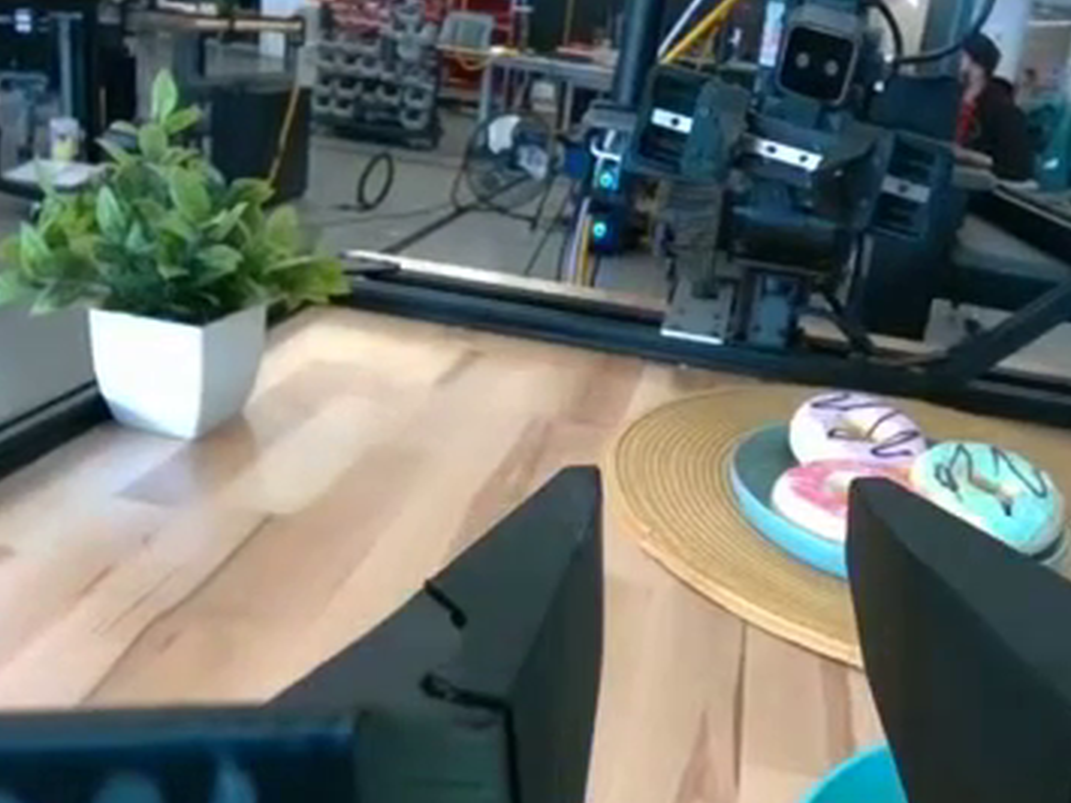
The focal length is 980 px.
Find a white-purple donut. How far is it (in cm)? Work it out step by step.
Location: (846, 427)
Edge pixels: (791, 425), (918, 430)
Span in the image = sqrt((918 - 791)**2 + (430 - 425)**2) = 127 px
True span ~ 7.2 cm
Distance from the camera = focal length * true span / span in the image = 980 * 7.2 / 127 = 55.6 cm
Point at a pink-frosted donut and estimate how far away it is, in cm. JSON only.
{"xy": [813, 487], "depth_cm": 48.0}
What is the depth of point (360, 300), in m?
0.71
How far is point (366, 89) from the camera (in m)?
4.47
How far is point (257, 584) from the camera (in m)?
0.37
